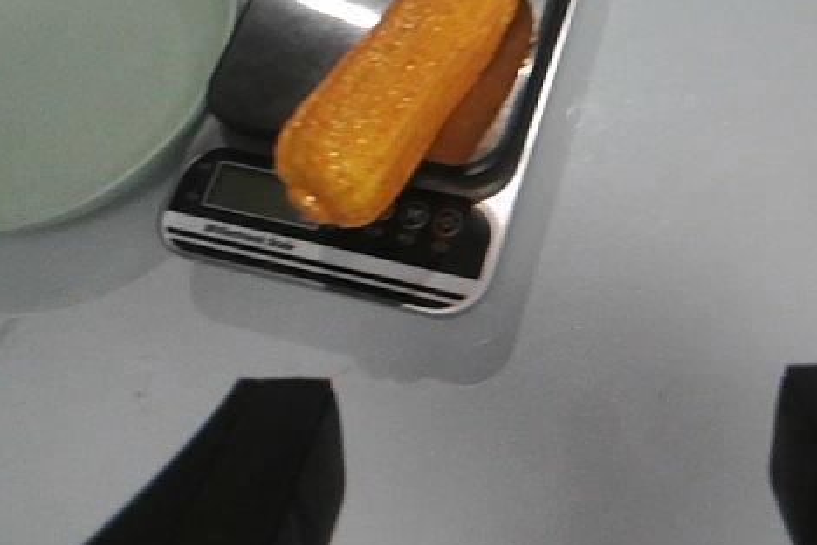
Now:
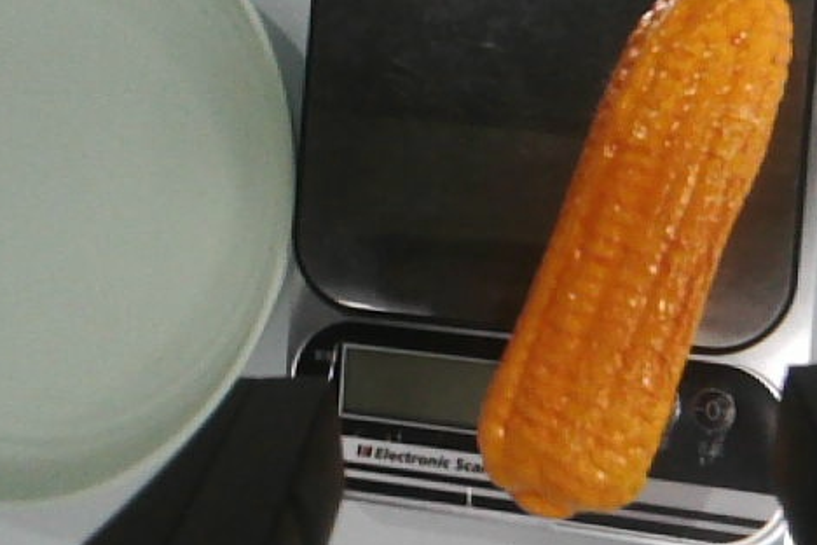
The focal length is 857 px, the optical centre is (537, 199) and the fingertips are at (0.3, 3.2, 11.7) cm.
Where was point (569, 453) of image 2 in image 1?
[324, 142]
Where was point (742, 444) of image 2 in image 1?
[460, 246]
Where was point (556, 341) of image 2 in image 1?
[335, 87]
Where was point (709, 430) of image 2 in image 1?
[442, 234]
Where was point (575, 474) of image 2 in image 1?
[324, 153]
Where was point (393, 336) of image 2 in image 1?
[253, 159]
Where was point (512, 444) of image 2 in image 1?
[293, 139]
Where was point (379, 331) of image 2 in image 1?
[245, 155]
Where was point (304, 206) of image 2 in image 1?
[223, 65]
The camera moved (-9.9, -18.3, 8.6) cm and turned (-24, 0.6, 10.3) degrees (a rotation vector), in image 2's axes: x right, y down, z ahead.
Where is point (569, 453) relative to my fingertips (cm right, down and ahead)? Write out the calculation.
In image 1: (324, 142)
Lens distortion: small
Without the rotation = (324, 142) rotated by (24, -0.6, -10.3) degrees = (246, -204)
Shift in y = -204 - 453 = -657 px
Pixels from centre = -204 - 199 = -403 px
Depth = (focal length · move down - pixels from centre · move ahead) / shift = (857 · (-18.3) - (-403) · 8.6) / (-657) = (-15683.1 - (-3465.8)) / (-657) = -12217.3 / (-657) = 18.6 cm
Right of the camera = (x - centre x) · depth / focal length = (569 - 537) · 18.6 / 857 = 0.7 cm
Down from the camera = (y - centre y) · depth / focal length = (453 - 199) · 18.6 / 857 = 5.5 cm
From the fingertips = (right, down, depth) - fingertips = (0.7, 5.5, 18.6) - (0.3, 3.2, 11.7) = (0.4, 2.3, 6.9) cm
Between the fingers? no
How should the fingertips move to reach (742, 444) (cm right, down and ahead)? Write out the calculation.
In image 1: (460, 246)
Lens distortion: small
Without the rotation = (460, 246) rotated by (24, -0.6, -10.3) degrees = (422, -110)
Shift in y = -110 - 444 = -554 px
Pixels from centre = -110 - 199 = -309 px
Depth = (focal length · move down - pixels from centre · move ahead) / shift = (857 · (-18.3) - (-309) · 8.6) / (-554) = (-15683.1 - (-2657.4)) / (-554) = -13025.7 / (-554) = 23.5 cm
Right of the camera = (x - centre x) · depth / focal length = (742 - 537) · 23.5 / 857 = 5.6 cm
Down from the camera = (y - centre y) · depth / focal length = (444 - 199) · 23.5 / 857 = 6.7 cm
From the fingertips = (right, down, depth) - fingertips = (5.6, 6.7, 23.5) - (0.3, 3.2, 11.7) = (5.3, 3.5, 11.8) cm
Between the fingers? no
